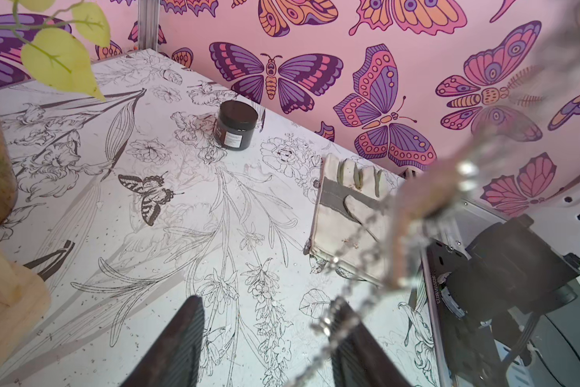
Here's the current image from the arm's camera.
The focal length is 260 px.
Any idea how wide the dark jar @ (232, 132) is?
=> 0.068 m
